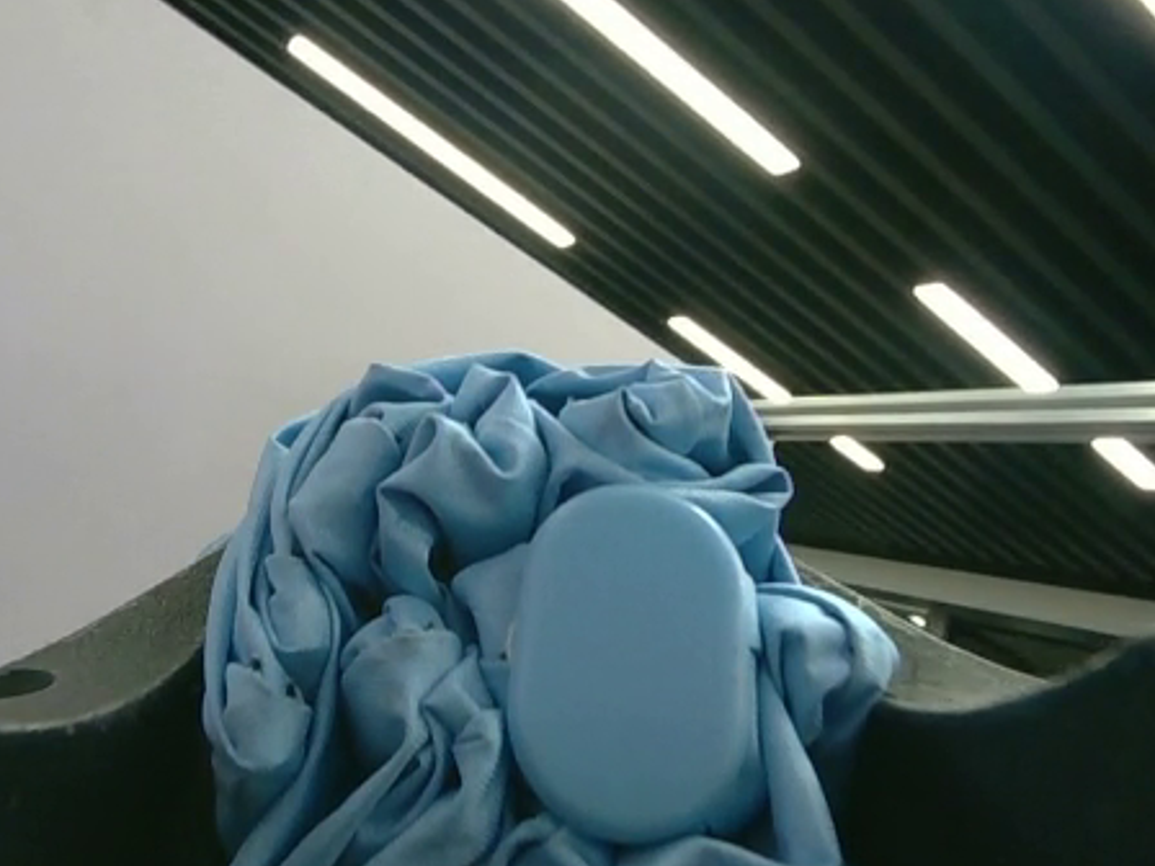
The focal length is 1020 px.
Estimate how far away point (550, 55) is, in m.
2.443
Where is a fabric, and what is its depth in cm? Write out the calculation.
Pixel: (390, 846)
Edge pixels: (204, 658), (890, 675)
Size in pixels = √((890 − 204)² + (675 − 658)²) = 686 px
True size ≈ 5.2 cm
Distance from the camera = focal length × true size ÷ size in pixels = 1020 × 5.2 ÷ 686 = 7.7 cm
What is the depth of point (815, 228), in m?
2.558
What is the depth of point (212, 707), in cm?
7.6
